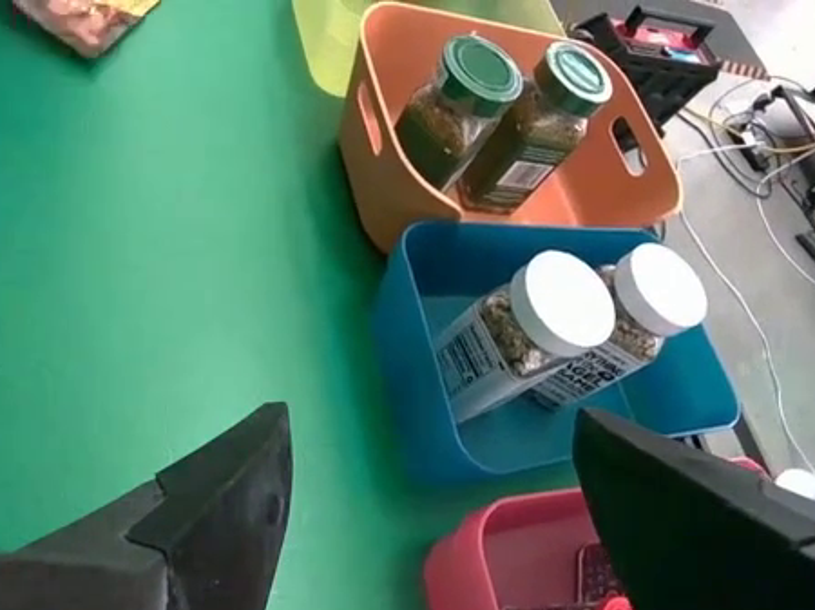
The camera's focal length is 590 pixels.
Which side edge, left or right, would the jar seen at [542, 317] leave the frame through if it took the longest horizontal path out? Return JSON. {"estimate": "left"}
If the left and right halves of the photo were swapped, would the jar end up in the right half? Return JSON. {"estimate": "no"}
